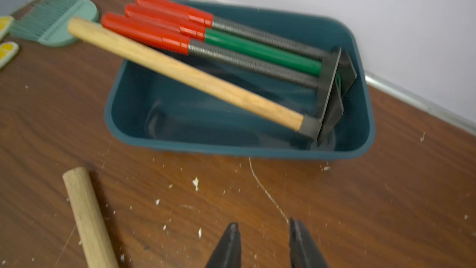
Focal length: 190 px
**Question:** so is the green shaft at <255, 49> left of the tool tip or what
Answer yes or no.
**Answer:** yes

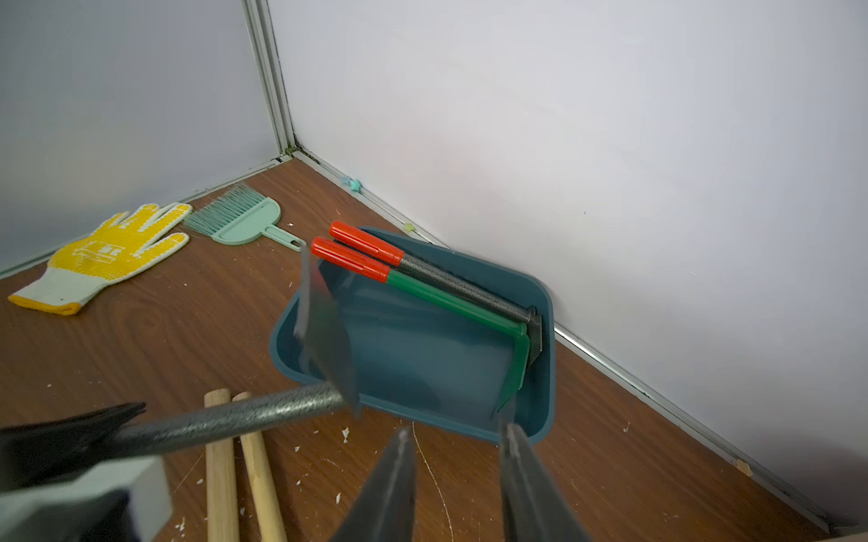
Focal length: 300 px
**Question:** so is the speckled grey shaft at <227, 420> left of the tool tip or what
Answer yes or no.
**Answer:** yes

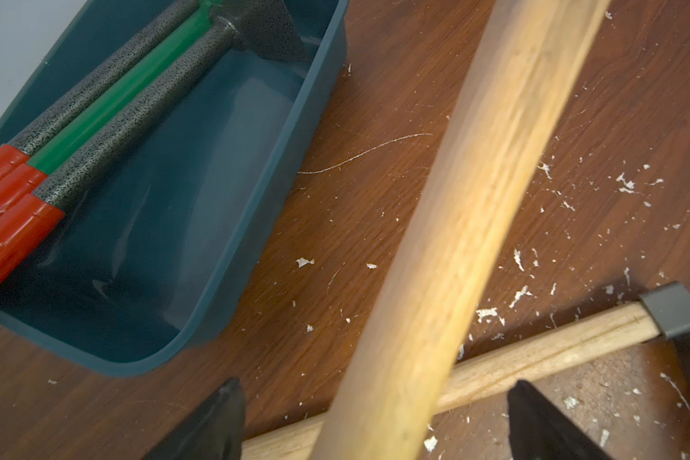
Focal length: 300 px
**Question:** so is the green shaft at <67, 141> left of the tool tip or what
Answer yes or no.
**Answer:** yes

